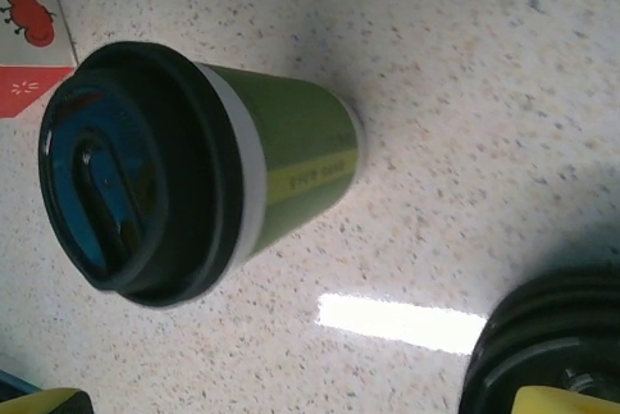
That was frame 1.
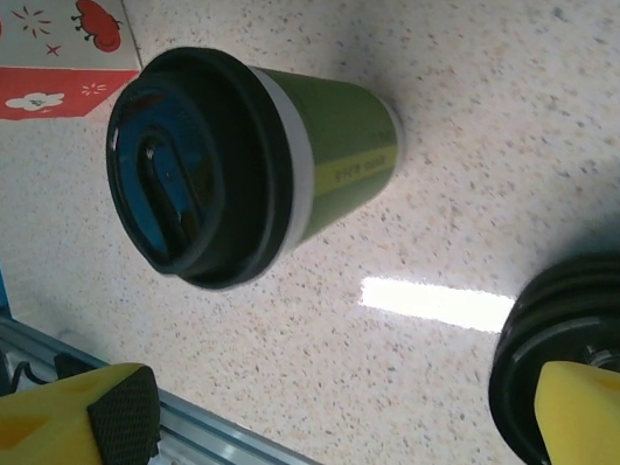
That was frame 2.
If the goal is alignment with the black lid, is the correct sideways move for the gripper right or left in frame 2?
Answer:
left
